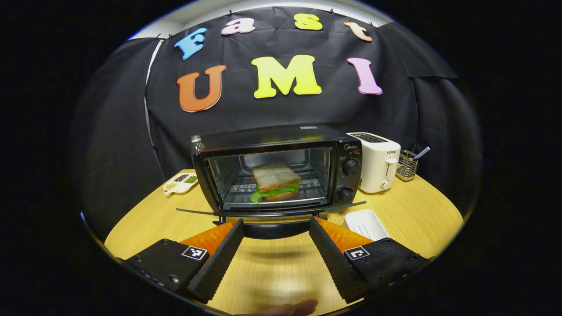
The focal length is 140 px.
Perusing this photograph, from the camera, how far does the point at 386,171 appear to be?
0.922ft

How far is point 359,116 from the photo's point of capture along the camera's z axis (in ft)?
1.972

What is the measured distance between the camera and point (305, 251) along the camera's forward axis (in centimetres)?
19.9

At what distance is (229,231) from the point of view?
10.7 centimetres

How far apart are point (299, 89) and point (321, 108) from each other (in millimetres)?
152

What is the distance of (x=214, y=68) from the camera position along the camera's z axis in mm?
533

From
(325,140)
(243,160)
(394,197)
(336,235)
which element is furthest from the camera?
(243,160)

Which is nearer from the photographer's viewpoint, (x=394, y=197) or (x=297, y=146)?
(x=297, y=146)

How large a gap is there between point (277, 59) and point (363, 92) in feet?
1.591

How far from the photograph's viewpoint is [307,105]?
0.618 meters

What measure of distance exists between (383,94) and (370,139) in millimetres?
501

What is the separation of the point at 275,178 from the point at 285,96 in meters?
0.504

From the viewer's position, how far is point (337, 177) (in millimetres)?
243

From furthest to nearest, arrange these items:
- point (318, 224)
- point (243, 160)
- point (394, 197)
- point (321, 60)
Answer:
point (321, 60) > point (243, 160) > point (394, 197) > point (318, 224)

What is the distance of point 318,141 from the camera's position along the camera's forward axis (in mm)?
222

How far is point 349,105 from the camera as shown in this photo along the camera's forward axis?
1.937 feet

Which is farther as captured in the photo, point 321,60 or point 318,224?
point 321,60

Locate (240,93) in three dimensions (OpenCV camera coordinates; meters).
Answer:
(-0.189, -0.375, 0.597)

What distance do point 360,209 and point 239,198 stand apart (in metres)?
0.292

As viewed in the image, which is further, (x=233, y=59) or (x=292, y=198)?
(x=233, y=59)

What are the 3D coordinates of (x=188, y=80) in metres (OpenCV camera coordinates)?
(-0.508, -0.515, 0.531)

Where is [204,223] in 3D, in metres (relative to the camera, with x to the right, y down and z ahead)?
(-0.182, 0.174, 0.277)

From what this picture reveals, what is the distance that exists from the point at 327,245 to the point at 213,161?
261 millimetres
